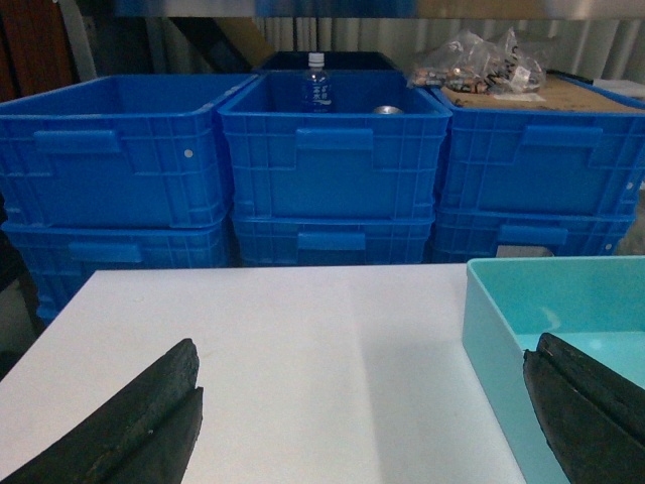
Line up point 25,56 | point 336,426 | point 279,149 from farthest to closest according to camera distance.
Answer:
point 25,56 > point 279,149 > point 336,426

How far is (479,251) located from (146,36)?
103.9 centimetres

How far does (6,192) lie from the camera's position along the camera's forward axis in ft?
1.833

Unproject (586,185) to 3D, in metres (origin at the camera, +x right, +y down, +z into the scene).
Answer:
(0.387, -0.103, 0.621)

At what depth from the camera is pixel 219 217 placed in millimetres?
597

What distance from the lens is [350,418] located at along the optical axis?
37.4cm

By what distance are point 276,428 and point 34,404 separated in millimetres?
237

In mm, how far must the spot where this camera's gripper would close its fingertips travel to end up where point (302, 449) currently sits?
290

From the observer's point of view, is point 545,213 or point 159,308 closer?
point 159,308

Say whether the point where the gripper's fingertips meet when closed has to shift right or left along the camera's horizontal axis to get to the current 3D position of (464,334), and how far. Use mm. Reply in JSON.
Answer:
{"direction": "right", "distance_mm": 135}

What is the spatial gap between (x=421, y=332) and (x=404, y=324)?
23 mm

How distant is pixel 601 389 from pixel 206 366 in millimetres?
412

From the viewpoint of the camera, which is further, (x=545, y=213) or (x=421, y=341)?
(x=545, y=213)

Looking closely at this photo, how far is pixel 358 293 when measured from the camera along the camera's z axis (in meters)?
0.542

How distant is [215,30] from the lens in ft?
4.133

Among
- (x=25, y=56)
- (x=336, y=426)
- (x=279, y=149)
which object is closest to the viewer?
(x=336, y=426)

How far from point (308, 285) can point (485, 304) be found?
0.252 meters

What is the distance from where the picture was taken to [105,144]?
1.672ft

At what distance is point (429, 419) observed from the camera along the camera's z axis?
372mm

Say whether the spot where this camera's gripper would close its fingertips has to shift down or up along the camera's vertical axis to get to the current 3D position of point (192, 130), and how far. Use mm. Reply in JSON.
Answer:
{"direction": "up", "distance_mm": 176}

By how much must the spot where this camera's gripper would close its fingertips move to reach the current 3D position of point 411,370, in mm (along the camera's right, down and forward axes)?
(74, 101, 325)

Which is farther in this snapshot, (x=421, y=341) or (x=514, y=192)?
(x=514, y=192)

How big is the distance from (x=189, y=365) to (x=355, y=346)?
14.80 inches

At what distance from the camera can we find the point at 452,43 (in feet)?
2.500

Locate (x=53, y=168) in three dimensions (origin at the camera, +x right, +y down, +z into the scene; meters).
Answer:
(-0.368, -0.111, 0.536)

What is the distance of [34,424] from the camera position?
37.2 cm

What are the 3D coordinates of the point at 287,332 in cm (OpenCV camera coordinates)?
(-5.2, 9.4, 47.9)
